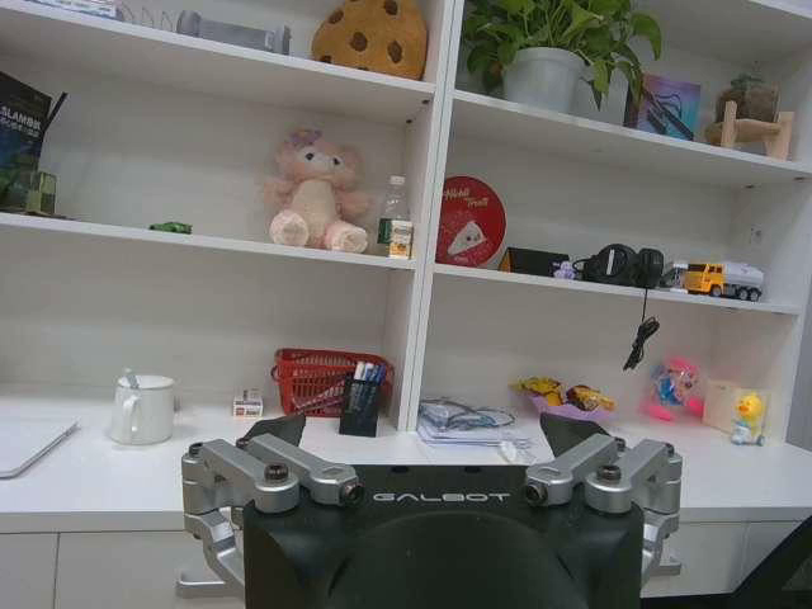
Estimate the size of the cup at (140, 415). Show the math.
Real size ≈ 11.0 cm
Opposite edges: (140, 376), (140, 444)
Size in the image = 444 − 376 = 68 px
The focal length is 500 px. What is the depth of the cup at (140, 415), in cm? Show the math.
Distance = focal length × real size ÷ size in the image = 500 × 11.0 ÷ 68 = 80.9 cm
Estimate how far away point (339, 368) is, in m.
1.017
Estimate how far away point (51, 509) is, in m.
0.578
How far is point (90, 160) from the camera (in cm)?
105.3
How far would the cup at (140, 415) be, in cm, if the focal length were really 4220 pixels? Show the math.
Distance = focal length × real size ÷ size in the image = 4220 × 11.0 ÷ 68 = 682.6 cm
